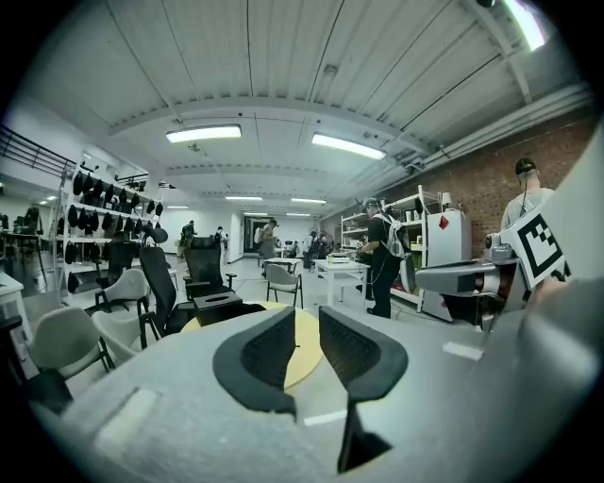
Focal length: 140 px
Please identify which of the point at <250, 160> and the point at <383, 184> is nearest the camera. The point at <250, 160>.
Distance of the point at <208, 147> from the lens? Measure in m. 2.24 meters.
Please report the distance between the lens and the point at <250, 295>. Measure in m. 2.60 meters.
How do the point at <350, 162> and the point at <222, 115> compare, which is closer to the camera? The point at <222, 115>.
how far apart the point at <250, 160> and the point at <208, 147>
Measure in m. 0.95 meters.
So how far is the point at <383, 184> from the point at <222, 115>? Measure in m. 3.77 meters.
